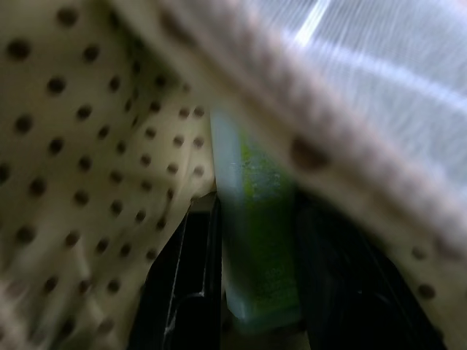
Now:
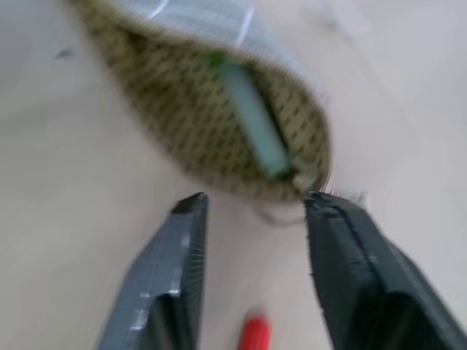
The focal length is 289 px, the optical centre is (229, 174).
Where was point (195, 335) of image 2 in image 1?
on the gripper
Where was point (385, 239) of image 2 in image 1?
on the gripper
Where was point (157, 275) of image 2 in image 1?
on the gripper
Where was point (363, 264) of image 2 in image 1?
on the gripper
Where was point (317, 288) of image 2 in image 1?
on the gripper
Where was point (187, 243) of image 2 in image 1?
on the gripper
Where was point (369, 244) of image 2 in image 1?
on the gripper
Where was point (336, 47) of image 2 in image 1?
out of view
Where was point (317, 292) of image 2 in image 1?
on the gripper
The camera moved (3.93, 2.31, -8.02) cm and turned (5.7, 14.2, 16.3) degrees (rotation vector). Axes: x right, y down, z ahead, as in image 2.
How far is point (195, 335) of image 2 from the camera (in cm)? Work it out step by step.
In image 1: it moves with the camera, so can't triangulate
Depth ~ 6.9 cm
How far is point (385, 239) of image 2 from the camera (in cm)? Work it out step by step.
In image 1: it moves with the camera, so can't triangulate
Depth ~ 6.4 cm
